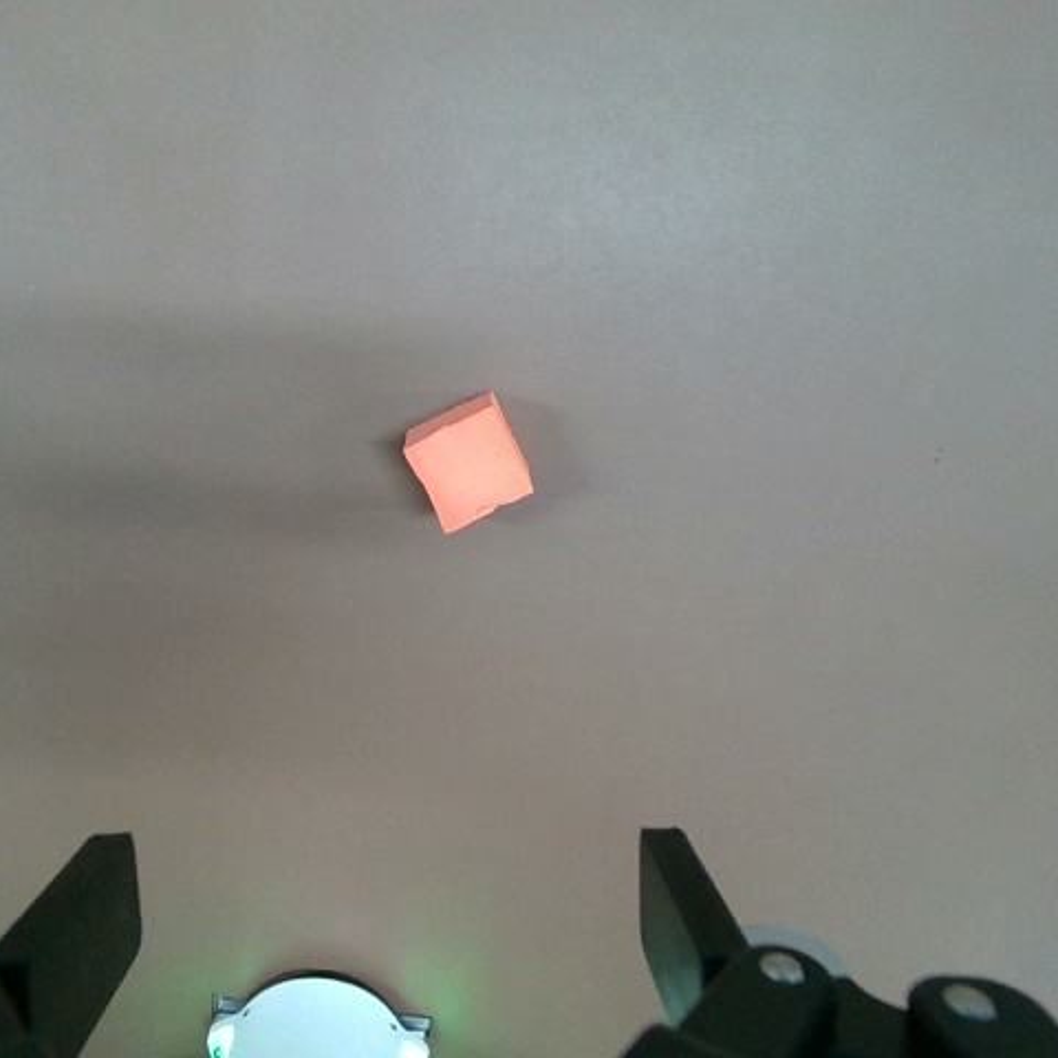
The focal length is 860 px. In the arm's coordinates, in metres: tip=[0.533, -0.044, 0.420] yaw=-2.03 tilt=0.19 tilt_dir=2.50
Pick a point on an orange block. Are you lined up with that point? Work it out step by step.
Orange block: at (468, 461)
Spot straight below the gripper: (442, 447)
Error right in the picture ≈ 0.014 m
Error up in the picture ≈ -0.009 m
Picture right, in the arm's axes = (cos(yaw), sin(yaw)) = (cos(-2.03), sin(-2.03)) = (-0.443, -0.896)
Picture up, in the arm's axes = (-sin(yaw), cos(yaw)) = (0.896, -0.443)
Move = error right * picture right + error up * picture up = 0.014 * (-0.443, -0.896) + (-0.009) * (0.896, -0.443) = (-0.014, -0.009) m
New position = tip + move = (0.533, -0.044) + (-0.014, -0.009) = (0.519, -0.053) m
Length of the move = sqrt((-0.014)^2 + (-0.009)^2) = 0.017 m
Lined up (within 0.02 m)? 0.017 < 0.02, so yes
